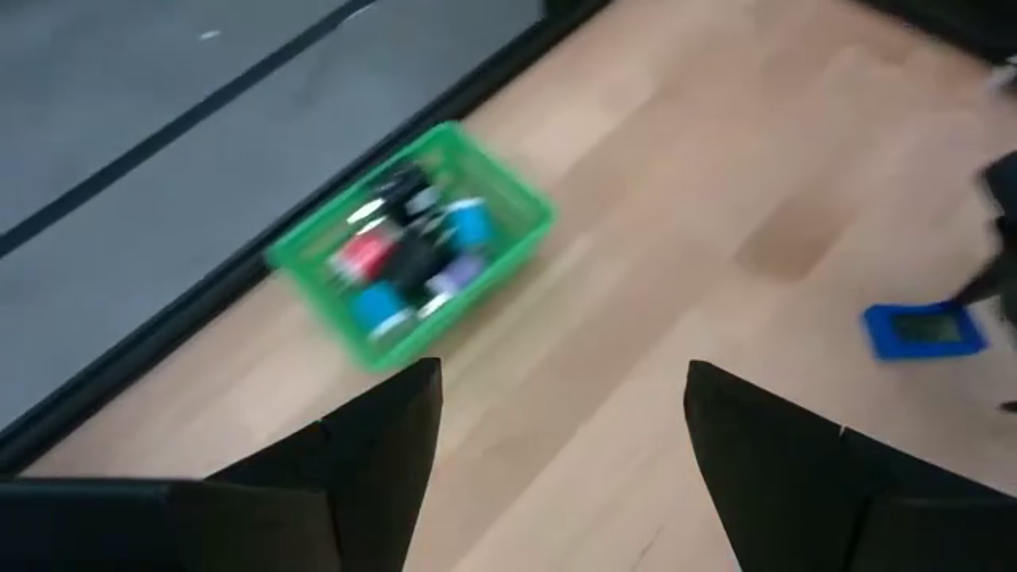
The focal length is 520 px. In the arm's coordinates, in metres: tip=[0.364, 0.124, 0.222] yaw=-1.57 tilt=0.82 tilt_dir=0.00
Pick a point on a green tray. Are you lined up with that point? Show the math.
Green tray: at (467, 173)
Where the gripper would land, going straight down: (532, 494)
Error right in the image ≈ -0.044 m
Error up in the image ≈ 0.214 m
Image right, in the arm's axes = (cos(yaw), sin(yaw)) = (cos(-1.57), sin(-1.57)) = (0.001, -1.000)
Image up, in the arm's axes = (-sin(yaw), cos(yaw)) = (1.000, 0.001)
Move = error right × image right + error up × image up = -0.044 × (0.001, -1.000) + 0.214 × (1.000, 0.001) = (0.214, 0.044) m
Goal = tip + move = (0.364, 0.124) + (0.214, 0.044) = (0.578, 0.168) m
Length of the move = √(0.214² + 0.044²) = 0.218 m
Lined up (within 0.02 m)? 0.218 ≥ 0.02, so no
